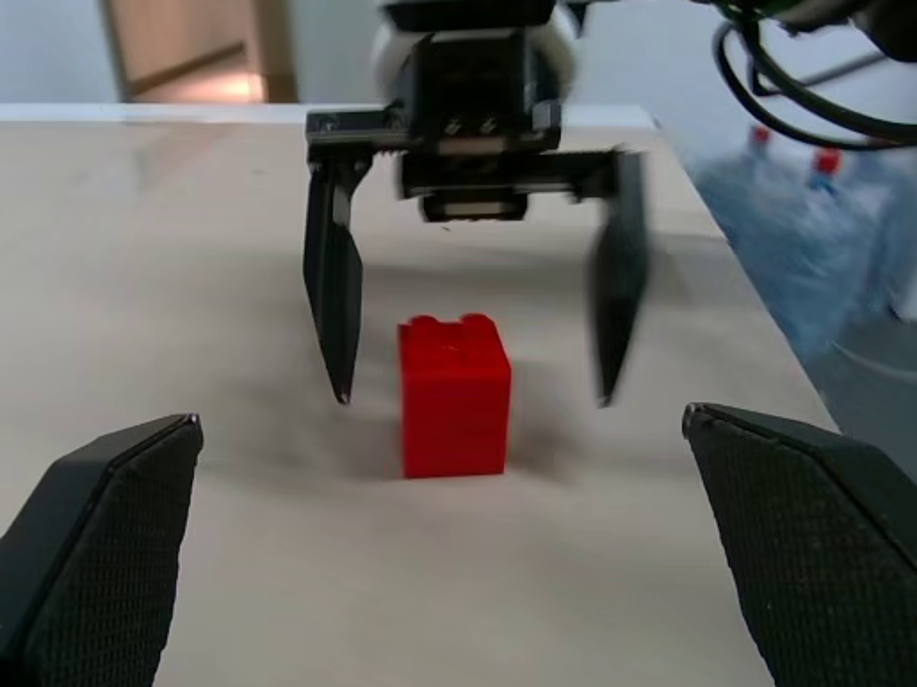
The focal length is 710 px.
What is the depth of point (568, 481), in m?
0.210
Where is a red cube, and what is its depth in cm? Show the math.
Position in the image: (454, 399)
Endpoints: (453, 321), (459, 476)
Size in pixels = sqrt((459 - 453)**2 + (476 - 321)**2) = 155 px
Actual size ~ 4.6 cm
Distance = focal length * actual size / size in pixels = 710 * 4.6 / 155 = 21.1 cm
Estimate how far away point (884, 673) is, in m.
0.063
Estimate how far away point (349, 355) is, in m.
0.223
